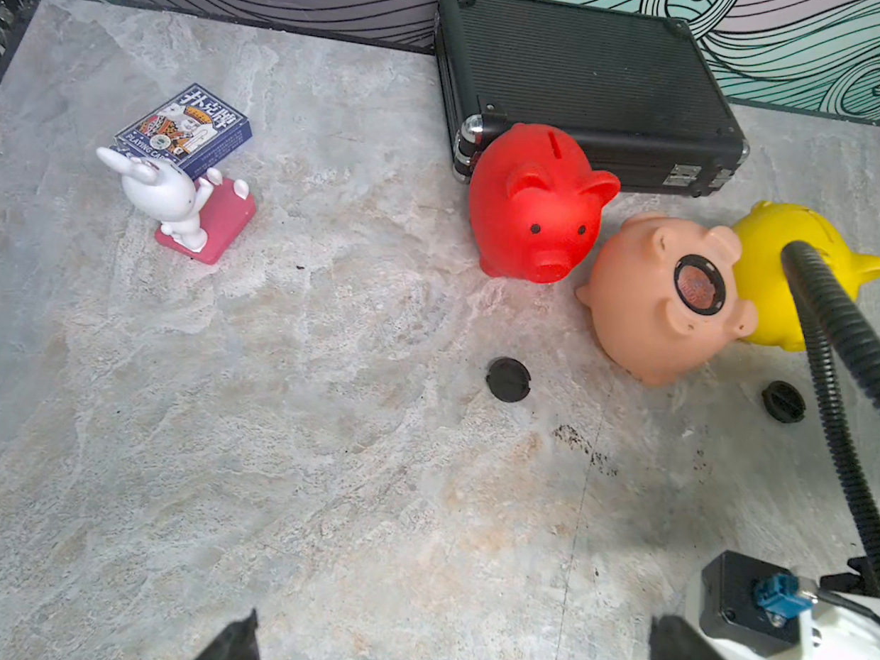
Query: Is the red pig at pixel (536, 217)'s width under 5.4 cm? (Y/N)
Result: N
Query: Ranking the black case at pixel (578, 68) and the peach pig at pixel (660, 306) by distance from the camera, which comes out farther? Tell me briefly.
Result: That would be the black case.
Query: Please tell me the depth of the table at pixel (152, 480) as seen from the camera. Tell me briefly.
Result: Its depth is about 31.0 cm.
